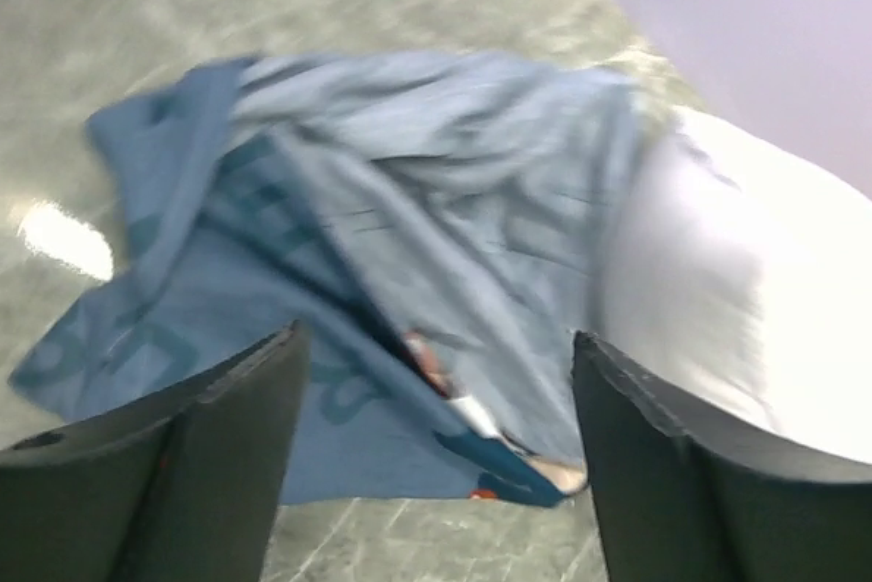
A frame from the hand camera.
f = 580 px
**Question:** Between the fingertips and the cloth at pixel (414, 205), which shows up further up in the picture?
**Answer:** The cloth at pixel (414, 205)

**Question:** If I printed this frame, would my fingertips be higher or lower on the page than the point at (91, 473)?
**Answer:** Higher

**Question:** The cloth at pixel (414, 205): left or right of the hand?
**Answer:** left

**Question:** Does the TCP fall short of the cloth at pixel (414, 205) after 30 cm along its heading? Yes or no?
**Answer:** No

